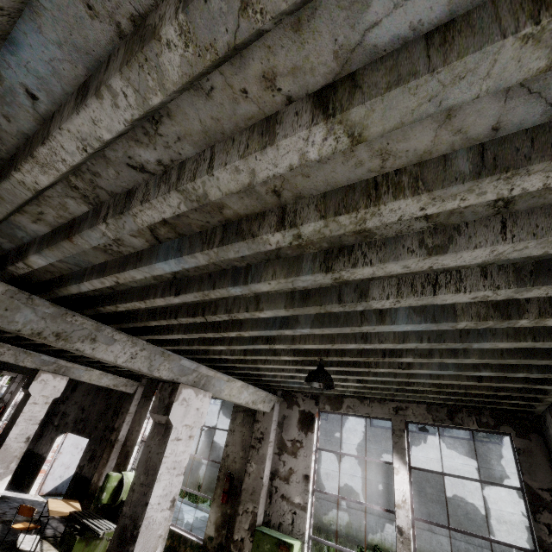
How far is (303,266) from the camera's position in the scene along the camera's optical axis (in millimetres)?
2168

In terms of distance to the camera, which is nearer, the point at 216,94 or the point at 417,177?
the point at 216,94

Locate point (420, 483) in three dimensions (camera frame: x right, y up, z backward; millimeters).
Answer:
(6559, -9418, -12531)

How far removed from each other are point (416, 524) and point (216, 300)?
597 inches

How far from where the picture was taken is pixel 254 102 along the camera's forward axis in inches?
49.4

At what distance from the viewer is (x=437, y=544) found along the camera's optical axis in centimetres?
1131

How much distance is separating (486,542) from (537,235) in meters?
15.6

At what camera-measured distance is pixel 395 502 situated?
5125 millimetres

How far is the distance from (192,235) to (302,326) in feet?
5.34

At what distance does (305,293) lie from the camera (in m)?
2.66

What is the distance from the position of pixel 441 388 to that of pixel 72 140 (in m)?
5.30

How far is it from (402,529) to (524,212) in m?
5.98

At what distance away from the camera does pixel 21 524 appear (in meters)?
6.77

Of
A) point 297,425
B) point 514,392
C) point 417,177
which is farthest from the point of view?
point 297,425

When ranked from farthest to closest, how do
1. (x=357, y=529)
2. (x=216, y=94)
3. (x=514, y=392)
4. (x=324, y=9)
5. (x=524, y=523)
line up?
1. (x=357, y=529)
2. (x=524, y=523)
3. (x=514, y=392)
4. (x=216, y=94)
5. (x=324, y=9)

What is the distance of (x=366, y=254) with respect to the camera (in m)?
1.92

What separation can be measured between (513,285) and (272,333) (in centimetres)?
237

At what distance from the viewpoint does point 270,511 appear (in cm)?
611

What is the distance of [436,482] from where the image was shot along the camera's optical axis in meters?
12.3

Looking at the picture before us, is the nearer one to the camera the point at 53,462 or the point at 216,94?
the point at 216,94

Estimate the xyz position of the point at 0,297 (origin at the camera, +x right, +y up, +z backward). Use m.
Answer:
(-3.02, -0.23, -3.03)

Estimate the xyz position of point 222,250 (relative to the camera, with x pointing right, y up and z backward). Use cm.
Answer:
(-40, 19, -204)

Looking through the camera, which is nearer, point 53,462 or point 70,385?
point 53,462
